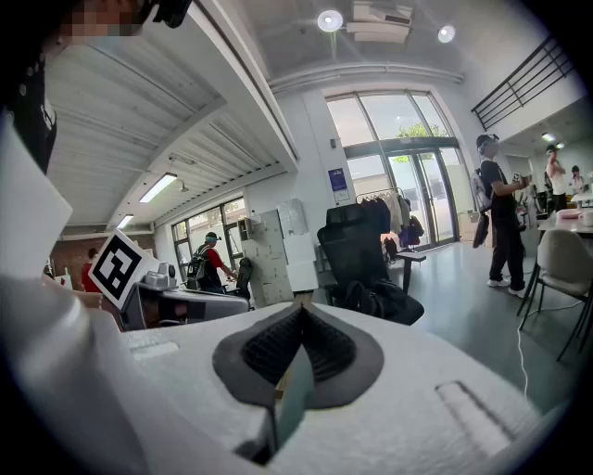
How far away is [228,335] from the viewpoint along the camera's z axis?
0.203ft

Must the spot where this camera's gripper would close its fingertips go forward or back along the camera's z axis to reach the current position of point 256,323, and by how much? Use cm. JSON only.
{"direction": "back", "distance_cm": 3.3}

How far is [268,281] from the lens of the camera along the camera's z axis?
8.790 ft

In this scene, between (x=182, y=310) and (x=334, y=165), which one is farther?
(x=334, y=165)

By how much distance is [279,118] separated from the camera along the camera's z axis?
1.66 meters

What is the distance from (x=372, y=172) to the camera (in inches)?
112.53

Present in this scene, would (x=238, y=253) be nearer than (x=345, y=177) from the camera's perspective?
No

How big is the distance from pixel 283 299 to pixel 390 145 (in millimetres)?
4241

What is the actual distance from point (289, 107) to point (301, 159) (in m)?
1.63

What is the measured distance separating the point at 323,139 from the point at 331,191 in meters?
1.24

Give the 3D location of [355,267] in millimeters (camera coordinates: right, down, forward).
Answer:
(444, 269, 1052)

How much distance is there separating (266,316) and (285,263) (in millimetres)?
2583

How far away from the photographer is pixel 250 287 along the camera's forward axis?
2782 millimetres

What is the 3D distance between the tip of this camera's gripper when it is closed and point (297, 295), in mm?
2660

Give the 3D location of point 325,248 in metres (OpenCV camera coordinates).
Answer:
(0.214, 0.117, 1.117)

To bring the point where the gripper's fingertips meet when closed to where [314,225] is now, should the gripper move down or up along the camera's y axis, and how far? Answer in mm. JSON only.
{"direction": "up", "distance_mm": 212}

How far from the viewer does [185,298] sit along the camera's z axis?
0.12 meters

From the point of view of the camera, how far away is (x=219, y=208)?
3.70m

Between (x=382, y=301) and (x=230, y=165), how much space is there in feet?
10.42

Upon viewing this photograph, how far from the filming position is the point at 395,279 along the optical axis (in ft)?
7.19

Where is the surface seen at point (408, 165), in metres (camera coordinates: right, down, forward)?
(2.593, -1.622, 2.657)

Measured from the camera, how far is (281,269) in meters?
2.63

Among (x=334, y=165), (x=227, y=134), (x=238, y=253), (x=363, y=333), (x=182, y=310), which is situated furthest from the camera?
(x=238, y=253)

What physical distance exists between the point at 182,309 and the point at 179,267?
5946 millimetres

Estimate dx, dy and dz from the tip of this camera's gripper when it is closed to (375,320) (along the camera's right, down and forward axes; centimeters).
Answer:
(5.5, 0.2, -3.2)

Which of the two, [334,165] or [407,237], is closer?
[407,237]

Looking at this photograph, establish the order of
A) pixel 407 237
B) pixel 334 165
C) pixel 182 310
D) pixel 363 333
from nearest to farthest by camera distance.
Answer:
pixel 363 333 < pixel 182 310 < pixel 407 237 < pixel 334 165
